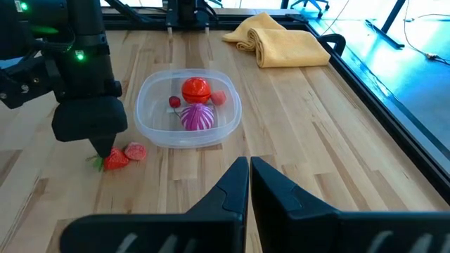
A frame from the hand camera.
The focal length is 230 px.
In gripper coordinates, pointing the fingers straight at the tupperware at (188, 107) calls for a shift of 3.2 inches to the left and 2.1 inches down.
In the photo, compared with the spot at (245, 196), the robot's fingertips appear higher.
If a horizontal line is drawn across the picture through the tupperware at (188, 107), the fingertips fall below it.
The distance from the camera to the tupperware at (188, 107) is 15.7 inches.
